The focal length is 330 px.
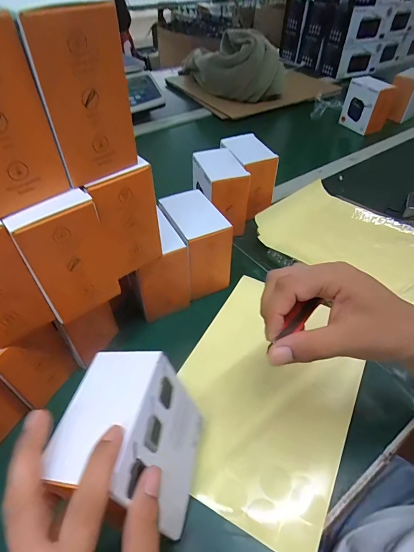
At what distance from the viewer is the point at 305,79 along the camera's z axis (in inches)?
46.23

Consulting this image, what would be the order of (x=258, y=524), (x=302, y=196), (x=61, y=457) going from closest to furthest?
(x=61, y=457) → (x=258, y=524) → (x=302, y=196)

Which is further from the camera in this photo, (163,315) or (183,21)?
(183,21)

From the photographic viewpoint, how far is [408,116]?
3.129 feet

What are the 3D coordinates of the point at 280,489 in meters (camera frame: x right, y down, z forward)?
(0.071, 0.204, 0.316)

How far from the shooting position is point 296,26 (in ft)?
4.052

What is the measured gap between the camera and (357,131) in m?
0.924

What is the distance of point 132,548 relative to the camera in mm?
196

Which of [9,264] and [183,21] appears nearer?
[9,264]

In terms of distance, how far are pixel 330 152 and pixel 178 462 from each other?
39.70 inches

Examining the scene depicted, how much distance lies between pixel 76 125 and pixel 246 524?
0.358 metres

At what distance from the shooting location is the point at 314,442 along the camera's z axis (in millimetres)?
343

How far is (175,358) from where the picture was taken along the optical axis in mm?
466

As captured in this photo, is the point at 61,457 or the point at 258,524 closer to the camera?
the point at 61,457

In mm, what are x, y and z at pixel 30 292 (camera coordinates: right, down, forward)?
(-146, 14, 273)

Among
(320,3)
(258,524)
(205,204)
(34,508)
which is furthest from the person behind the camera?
(320,3)

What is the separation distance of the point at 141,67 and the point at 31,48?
0.868 m

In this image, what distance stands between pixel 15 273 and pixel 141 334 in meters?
0.220

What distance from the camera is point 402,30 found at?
1319 millimetres

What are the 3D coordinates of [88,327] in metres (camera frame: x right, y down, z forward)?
(-0.135, 0.059, 0.376)

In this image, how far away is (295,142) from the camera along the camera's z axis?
1014 millimetres

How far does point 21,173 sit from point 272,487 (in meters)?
0.347

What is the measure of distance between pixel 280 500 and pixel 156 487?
0.508ft
